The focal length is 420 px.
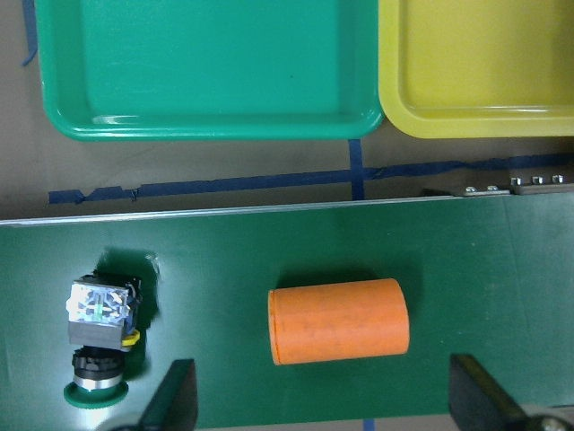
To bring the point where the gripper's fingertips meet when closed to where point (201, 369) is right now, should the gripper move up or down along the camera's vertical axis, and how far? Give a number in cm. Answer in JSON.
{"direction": "down", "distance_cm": 4.7}

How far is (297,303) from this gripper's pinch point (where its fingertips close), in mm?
93

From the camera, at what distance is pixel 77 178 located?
333 mm

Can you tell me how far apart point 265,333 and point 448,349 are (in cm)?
12.5

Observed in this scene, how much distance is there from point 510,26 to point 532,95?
0.184ft

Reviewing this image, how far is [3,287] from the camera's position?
0.27 metres

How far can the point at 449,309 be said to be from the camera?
0.924ft

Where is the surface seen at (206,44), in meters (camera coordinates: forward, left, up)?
(0.320, 0.063, 0.131)

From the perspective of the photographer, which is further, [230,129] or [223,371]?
[230,129]

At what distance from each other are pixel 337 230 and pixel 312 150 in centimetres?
8.7

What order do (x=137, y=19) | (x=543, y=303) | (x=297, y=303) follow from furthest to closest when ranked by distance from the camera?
(x=137, y=19) > (x=543, y=303) > (x=297, y=303)

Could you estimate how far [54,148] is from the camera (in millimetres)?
330

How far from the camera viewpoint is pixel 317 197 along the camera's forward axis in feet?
1.11

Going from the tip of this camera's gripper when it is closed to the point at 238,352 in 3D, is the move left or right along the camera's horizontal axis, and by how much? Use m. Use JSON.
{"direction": "left", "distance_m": 0.046}

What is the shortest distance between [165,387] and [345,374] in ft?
0.62

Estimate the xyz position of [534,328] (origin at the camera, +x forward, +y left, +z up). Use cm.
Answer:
(28.3, -16.7, -7.7)

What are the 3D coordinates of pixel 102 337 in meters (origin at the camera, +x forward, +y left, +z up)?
(0.264, 0.118, -0.077)

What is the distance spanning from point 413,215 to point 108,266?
0.20 metres

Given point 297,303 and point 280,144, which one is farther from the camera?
point 280,144

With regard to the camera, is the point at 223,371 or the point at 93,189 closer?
the point at 223,371

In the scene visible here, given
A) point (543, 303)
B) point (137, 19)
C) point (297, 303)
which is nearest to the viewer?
point (297, 303)

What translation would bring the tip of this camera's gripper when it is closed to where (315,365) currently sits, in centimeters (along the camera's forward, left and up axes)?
(12.6, -0.6, -4.5)

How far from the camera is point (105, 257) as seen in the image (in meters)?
0.27

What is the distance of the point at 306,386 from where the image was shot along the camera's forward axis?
287 mm

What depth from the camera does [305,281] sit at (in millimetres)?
279

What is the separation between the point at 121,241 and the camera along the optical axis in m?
0.27
